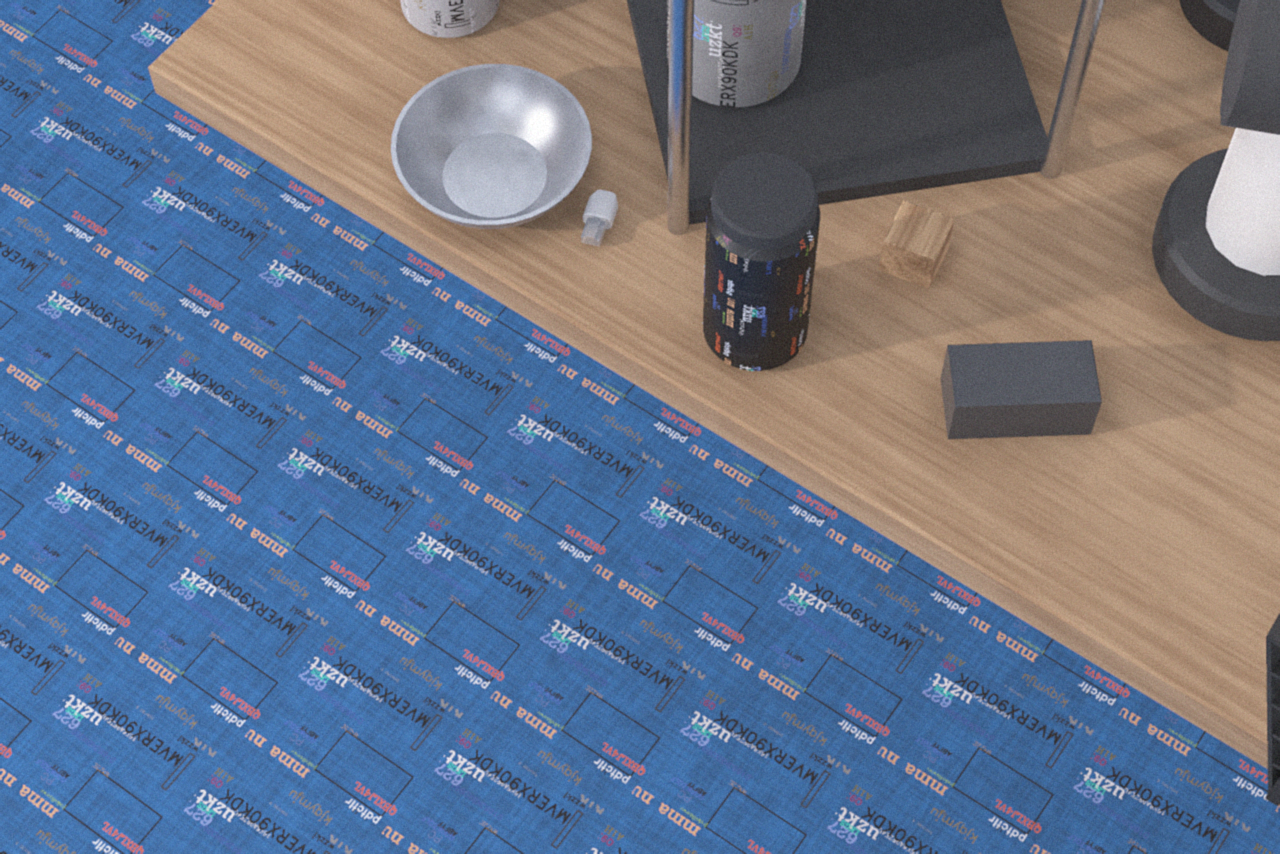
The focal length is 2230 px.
Q1. Let me know whether the block near (1020, 389) is farther from the camera than 200 cm.
A1. no

Q2. I'd like the distance from the camera to the bowl near (491, 145). Tell me briefly.
A2. Approximately 139 cm.

Q3. From where this photo was taken, how far away is the jar near (760, 260)? Tell me briefly.
A3. Maybe 121 cm.

Q4. Estimate the true distance between the block near (1020, 389) and the point at (957, 591). Tell me briefly.
A4. Somewhere around 94 cm.

Q5. Give me the range from the camera to the point at (753, 132). Tell me briefly.
A5. It's about 139 cm away.

Q6. Please tell me whether the point at (132, 582) or the point at (1040, 349) is farther from the camera. Tell me briefly.
A6. The point at (132, 582).

Q7. Which one is less deep in the scene, the point at (1161, 682) or the point at (196, 223)? Tell me briefly.
A7. Looks like the point at (1161, 682).

Q8. How far is the point at (975, 427) from where the picture was taken? Tell me briefly.
A8. It's roughly 128 cm from the lens.

